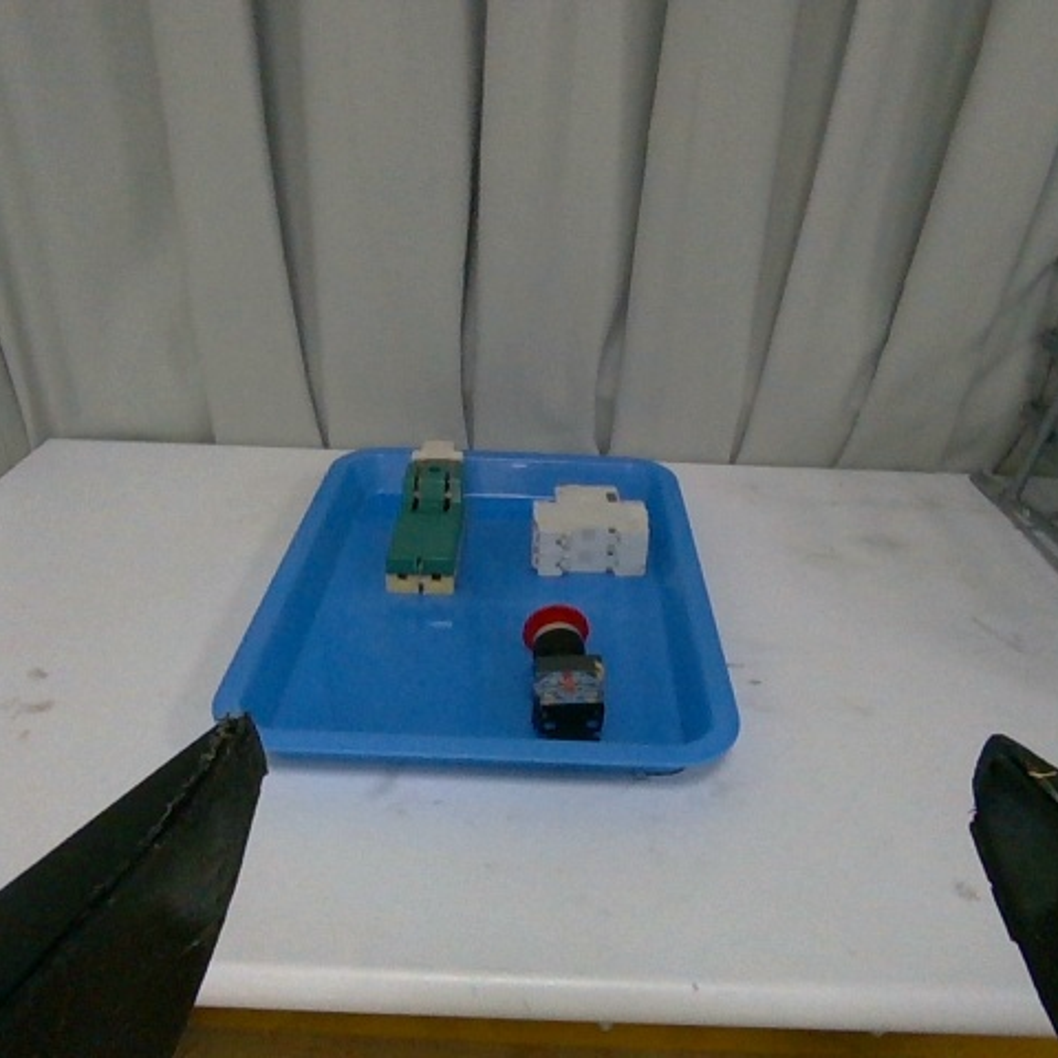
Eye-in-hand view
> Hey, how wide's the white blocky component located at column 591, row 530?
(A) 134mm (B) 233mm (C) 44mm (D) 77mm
D
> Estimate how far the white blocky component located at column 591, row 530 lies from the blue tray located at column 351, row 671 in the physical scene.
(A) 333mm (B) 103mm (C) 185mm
C
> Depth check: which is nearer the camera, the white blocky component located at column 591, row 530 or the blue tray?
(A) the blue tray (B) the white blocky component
A
